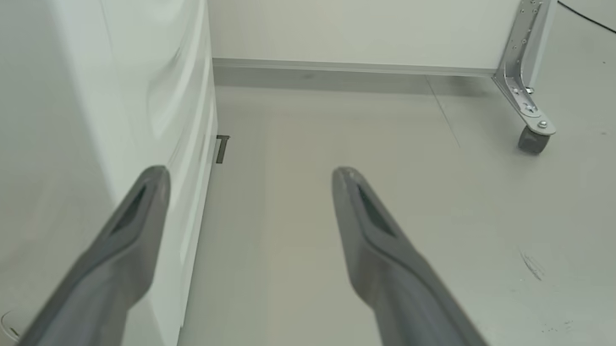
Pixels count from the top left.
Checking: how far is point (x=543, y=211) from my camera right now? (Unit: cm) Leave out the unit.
71.0
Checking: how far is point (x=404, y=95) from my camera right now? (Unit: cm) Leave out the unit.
94.7
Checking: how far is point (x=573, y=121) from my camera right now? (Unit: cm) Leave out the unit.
91.1
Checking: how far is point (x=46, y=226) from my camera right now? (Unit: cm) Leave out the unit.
27.5
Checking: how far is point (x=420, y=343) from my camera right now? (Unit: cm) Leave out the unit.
7.2
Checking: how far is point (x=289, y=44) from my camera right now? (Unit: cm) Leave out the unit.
81.0
